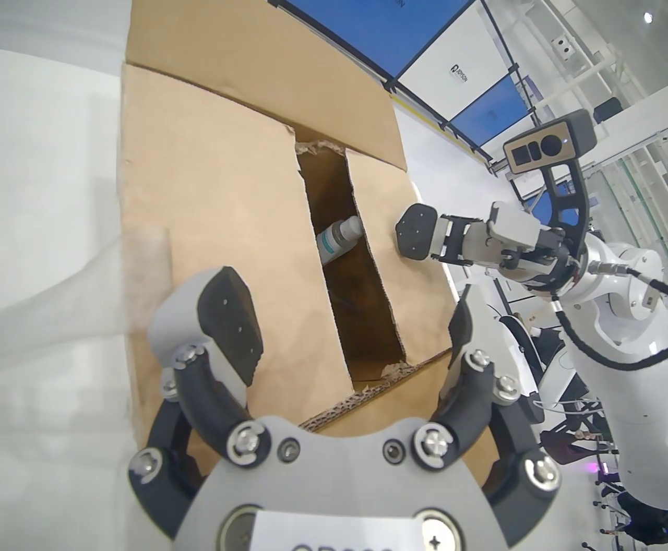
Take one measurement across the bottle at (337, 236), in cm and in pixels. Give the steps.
True size: about 3.7 cm
Endpoints: (330, 225), (346, 251)
Size in the image = sqrt((346 - 330)^2 + (251 - 225)^2) = 31 px
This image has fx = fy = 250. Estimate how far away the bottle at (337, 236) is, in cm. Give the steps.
Depth = focal length * true size / size in the image = 250 * 3.7 / 31 = 29.8 cm
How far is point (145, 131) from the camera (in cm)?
13.0
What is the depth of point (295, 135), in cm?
23.4
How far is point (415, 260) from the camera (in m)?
0.284
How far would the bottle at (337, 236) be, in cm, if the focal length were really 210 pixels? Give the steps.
Depth = focal length * true size / size in the image = 210 * 3.7 / 31 = 25.1 cm
